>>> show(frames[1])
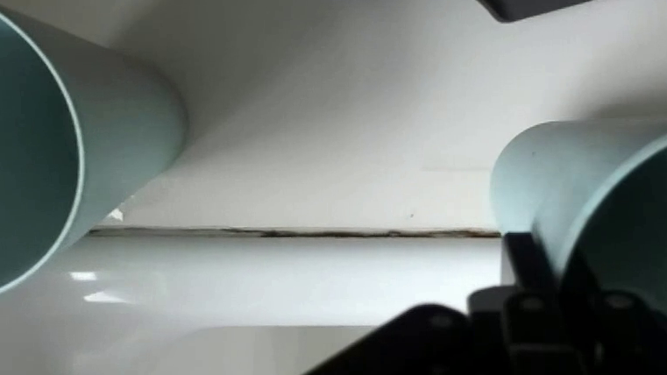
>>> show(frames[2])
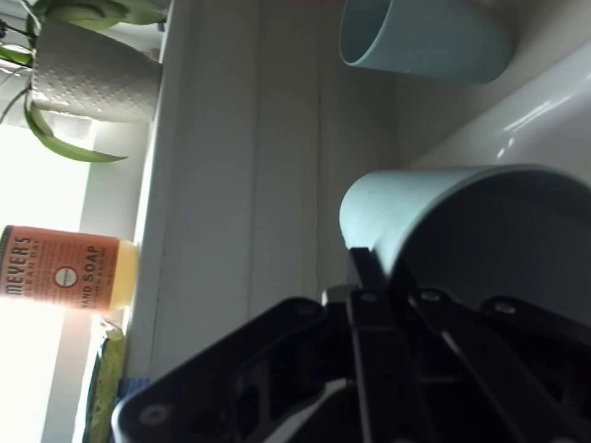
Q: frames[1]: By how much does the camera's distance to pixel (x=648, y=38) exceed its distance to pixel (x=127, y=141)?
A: around 4.8 cm
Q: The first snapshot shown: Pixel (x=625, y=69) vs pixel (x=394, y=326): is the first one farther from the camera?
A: yes
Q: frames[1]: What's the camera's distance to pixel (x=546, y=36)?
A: around 28.2 cm
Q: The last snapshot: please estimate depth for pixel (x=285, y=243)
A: around 46.1 cm
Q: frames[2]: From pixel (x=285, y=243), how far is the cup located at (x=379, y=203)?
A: around 28.5 cm
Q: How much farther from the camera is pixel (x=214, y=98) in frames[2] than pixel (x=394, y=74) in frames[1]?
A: 19.2 cm
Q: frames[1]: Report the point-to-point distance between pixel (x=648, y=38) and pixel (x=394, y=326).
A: around 22.5 cm
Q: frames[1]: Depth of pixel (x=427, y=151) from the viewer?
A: around 29.8 cm
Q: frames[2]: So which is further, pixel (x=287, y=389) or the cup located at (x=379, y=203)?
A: the cup located at (x=379, y=203)
